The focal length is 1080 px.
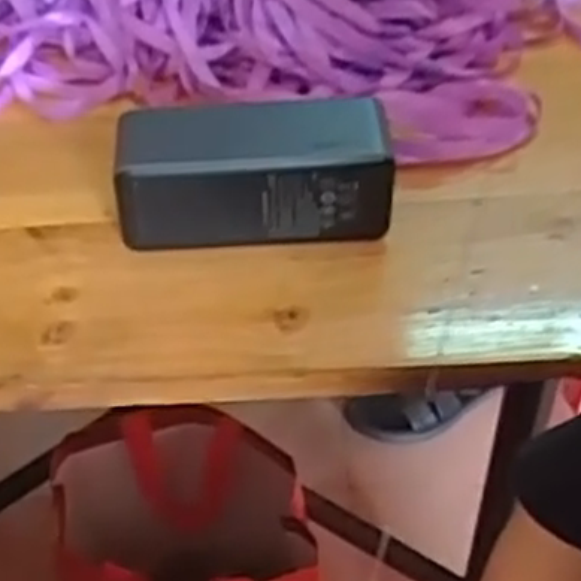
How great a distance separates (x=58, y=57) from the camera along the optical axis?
64.3 cm

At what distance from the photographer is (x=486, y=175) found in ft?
1.891

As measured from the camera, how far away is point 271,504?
1.083m

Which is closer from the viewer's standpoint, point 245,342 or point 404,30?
point 245,342

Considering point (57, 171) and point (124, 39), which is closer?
point (57, 171)

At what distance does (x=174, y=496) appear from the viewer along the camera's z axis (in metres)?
1.054

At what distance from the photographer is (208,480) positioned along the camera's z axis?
3.474 feet

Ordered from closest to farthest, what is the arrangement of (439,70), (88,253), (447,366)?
(447,366), (88,253), (439,70)

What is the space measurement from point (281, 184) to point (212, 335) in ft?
0.255

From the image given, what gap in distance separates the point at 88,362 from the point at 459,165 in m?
0.225

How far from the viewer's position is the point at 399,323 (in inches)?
19.47

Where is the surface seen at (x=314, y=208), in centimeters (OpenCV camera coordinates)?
(1.1, -3.9, 51.5)

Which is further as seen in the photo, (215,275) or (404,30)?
(404,30)

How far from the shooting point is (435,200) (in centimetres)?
56.0

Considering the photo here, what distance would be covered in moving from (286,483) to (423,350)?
2.043ft

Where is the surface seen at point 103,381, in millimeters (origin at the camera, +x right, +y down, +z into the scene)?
(-83, 41, 473)

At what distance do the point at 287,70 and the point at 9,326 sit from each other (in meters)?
0.226

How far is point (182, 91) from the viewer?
2.044ft

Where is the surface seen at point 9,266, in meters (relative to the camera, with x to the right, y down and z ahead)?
(-0.138, -0.012, 0.518)

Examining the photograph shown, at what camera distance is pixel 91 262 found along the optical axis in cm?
52.5

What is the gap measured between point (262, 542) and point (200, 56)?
0.601 m

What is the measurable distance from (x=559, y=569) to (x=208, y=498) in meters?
0.678

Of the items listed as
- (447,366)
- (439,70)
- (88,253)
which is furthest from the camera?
(439,70)
